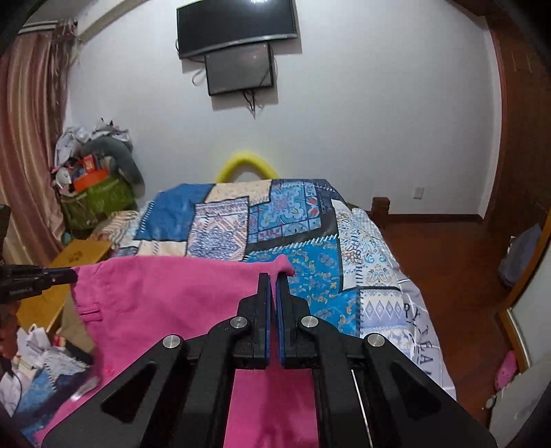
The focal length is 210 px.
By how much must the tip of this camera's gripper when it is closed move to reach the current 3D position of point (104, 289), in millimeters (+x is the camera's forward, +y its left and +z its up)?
(30, 166, -25)

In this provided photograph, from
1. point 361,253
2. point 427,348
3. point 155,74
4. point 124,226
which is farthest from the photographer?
point 155,74

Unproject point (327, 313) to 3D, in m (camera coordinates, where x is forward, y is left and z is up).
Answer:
(0.319, -0.095, -0.139)

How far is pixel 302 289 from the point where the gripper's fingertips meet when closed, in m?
0.26

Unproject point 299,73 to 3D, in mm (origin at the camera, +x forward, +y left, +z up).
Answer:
(1013, -180, 922)

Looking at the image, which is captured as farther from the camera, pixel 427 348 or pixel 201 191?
pixel 201 191

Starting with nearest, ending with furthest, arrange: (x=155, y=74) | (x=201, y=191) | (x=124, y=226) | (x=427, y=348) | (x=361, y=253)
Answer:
(x=427, y=348), (x=361, y=253), (x=201, y=191), (x=124, y=226), (x=155, y=74)

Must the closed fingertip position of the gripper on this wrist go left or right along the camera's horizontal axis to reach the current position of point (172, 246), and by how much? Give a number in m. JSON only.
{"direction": "left", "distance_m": 0.278}

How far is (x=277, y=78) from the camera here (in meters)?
1.05

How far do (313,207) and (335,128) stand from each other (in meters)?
0.92

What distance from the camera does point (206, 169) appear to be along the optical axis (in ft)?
4.64

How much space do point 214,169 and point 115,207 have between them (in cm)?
83.3

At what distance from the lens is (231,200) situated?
0.64m

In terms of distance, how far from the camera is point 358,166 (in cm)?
129.2

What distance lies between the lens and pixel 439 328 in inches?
29.49

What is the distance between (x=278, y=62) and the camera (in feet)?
3.23

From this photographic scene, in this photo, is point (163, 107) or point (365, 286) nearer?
point (365, 286)

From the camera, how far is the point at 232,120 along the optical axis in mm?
1217

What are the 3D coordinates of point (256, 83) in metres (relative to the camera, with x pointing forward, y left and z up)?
(1.013, 0.075, 0.829)

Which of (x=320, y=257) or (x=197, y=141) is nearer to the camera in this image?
(x=320, y=257)

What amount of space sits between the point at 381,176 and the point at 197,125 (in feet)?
4.27

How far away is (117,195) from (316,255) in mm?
1584

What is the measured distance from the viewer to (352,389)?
0.04 metres

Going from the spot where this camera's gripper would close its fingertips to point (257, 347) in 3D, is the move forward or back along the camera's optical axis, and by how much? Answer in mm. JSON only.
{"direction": "back", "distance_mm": 61}

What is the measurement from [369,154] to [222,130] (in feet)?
3.19

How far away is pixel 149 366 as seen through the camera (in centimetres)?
5.3

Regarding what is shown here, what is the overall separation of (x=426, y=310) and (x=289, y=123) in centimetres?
121.4
